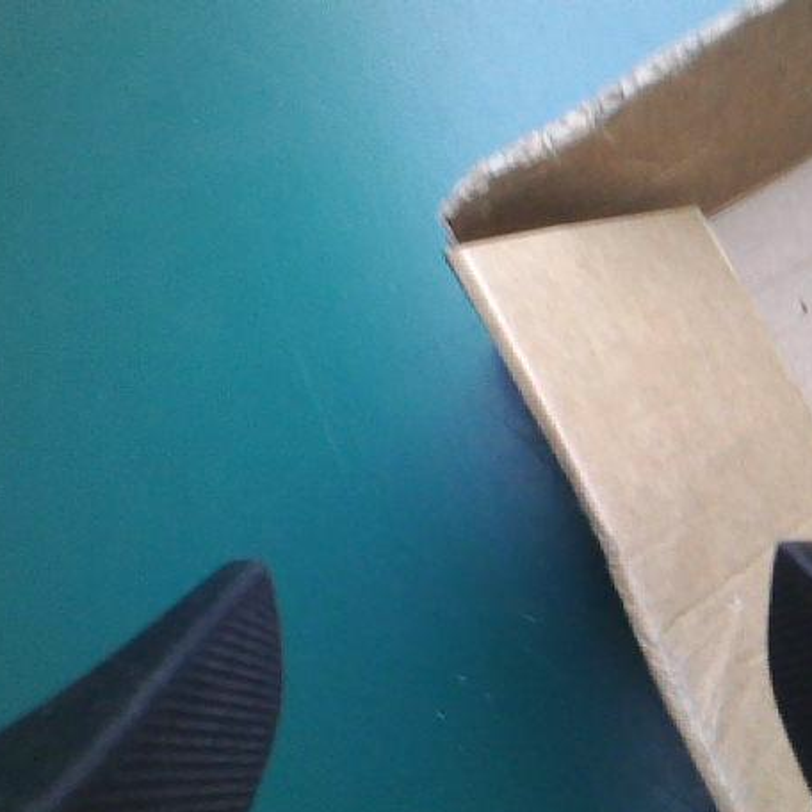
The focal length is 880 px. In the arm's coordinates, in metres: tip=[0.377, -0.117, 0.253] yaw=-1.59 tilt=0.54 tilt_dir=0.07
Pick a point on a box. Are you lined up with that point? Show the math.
Box: at (777, 285)
Spot straight below the gripper: (548, 570)
Error right in the picture: about 0.077 m
Error up in the picture: about 0.090 m
Picture right, in the arm's axes = (cos(yaw), sin(yaw)) = (cos(-1.59), sin(-1.59)) = (-0.019, -1.000)
Picture up, in the arm's axes = (-sin(yaw), cos(yaw)) = (1.000, -0.019)
Move = error right * picture right + error up * picture up = 0.077 * (-0.019, -1.000) + 0.090 * (1.000, -0.019) = (0.089, -0.079) m
Goal = tip + move = (0.377, -0.117) + (0.089, -0.079) = (0.466, -0.196) m
Distance to move = sqrt(0.089^2 + (-0.079)^2) = 0.119 m
Lined up (within 0.02 m)? 0.119 >= 0.02, so no
